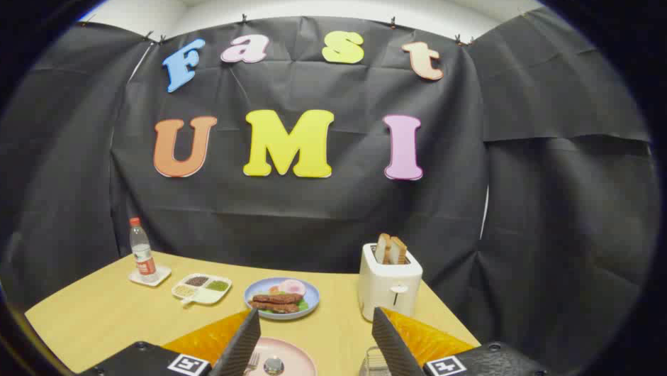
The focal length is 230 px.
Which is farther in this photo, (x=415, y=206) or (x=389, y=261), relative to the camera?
(x=415, y=206)

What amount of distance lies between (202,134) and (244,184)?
327mm

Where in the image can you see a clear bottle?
[141,250]

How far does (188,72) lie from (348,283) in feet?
4.172

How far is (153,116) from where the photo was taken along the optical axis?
0.787 meters

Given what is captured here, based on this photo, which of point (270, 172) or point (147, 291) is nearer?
point (147, 291)

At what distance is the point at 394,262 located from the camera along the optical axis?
1.673 ft

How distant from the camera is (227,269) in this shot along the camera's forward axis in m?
0.658

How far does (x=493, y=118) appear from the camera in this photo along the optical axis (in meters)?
0.803

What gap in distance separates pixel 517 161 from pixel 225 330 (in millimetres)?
1044

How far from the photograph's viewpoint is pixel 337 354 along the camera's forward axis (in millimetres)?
328

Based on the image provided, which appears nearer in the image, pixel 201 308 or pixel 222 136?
pixel 201 308

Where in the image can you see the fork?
(250,364)

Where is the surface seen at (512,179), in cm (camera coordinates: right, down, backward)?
(74.1, -6.5, -72.4)

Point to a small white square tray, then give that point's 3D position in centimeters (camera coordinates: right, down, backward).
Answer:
[150,277], at (-53.9, 28.1, -45.4)

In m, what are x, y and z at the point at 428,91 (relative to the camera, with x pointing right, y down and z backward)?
(0.435, -0.522, -0.897)

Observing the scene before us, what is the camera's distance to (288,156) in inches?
34.06

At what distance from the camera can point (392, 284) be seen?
1.412 feet

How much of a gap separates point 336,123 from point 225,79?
569mm

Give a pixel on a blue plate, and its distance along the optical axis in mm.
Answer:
(281,315), 420 mm

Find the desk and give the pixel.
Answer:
[100, 319]

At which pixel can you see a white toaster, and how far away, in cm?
[389,284], 43.1 cm

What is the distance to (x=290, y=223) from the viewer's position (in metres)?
0.853
